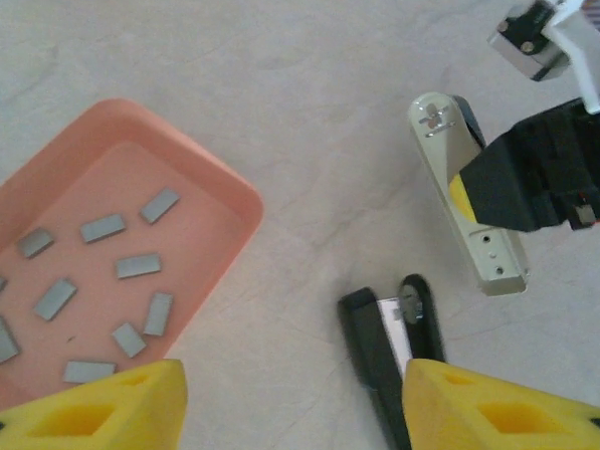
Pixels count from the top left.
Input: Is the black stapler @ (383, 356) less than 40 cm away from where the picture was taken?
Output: yes
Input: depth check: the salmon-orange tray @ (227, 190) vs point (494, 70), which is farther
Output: point (494, 70)
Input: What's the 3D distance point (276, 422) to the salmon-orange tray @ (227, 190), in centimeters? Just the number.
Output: 15.9
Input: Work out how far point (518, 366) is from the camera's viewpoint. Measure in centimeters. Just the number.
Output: 31.7
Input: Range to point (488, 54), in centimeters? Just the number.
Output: 42.2
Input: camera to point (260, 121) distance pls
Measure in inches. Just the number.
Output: 12.7
